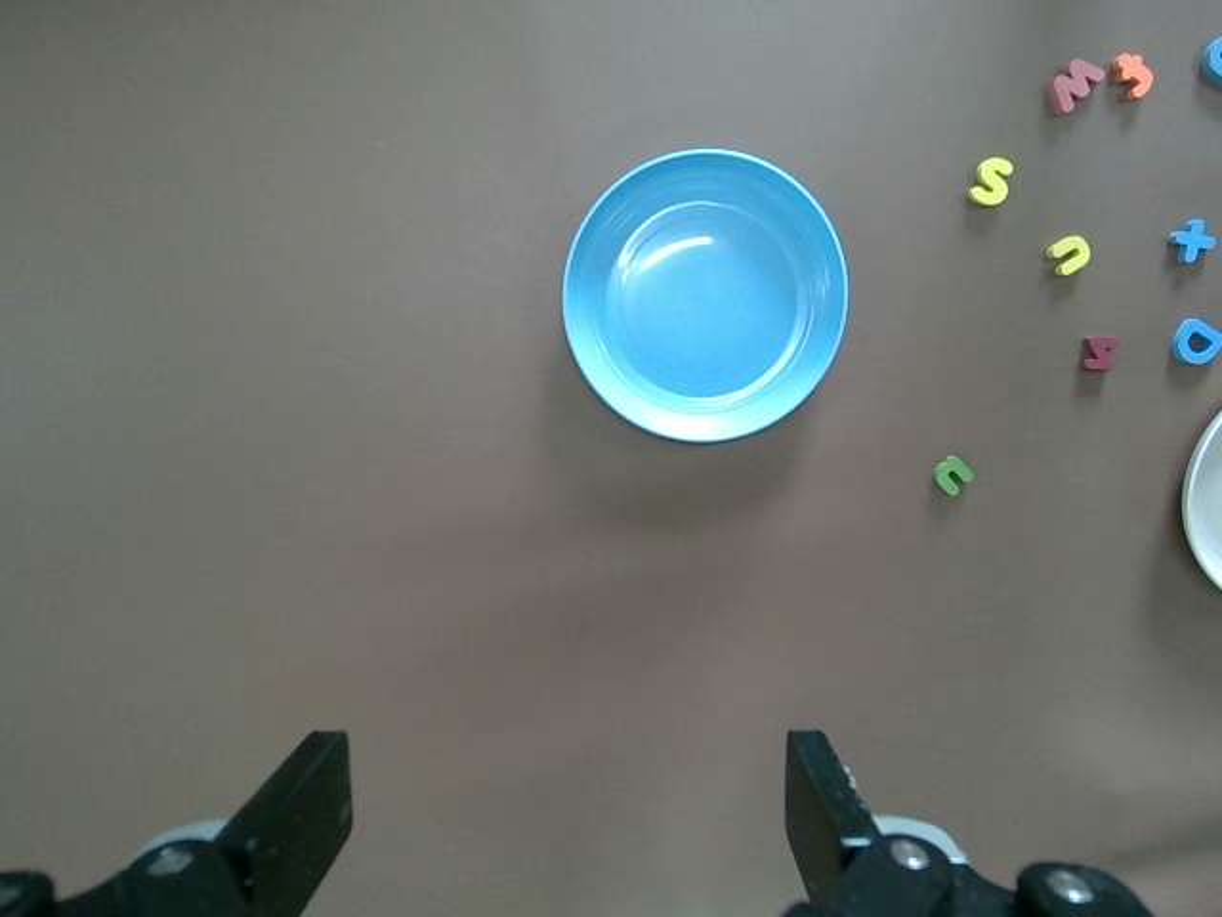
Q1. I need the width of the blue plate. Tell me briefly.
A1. Something like 7.8 inches.

